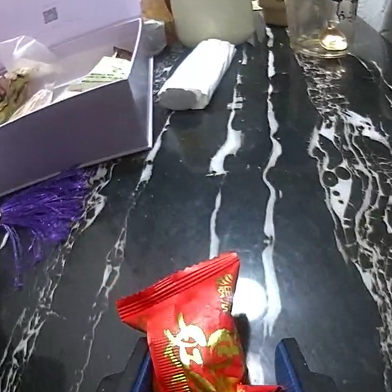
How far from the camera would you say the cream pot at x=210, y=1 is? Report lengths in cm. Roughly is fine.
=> 33 centimetres.
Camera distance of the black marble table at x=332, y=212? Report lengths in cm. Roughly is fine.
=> 17 centimetres.
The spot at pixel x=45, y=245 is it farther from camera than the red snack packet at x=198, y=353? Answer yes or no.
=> Yes.
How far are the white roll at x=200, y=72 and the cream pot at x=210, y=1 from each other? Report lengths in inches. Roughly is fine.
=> 5 inches.
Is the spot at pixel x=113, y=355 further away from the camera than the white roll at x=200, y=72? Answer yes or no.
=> No.
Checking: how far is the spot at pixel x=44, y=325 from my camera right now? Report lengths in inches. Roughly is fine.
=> 6 inches.
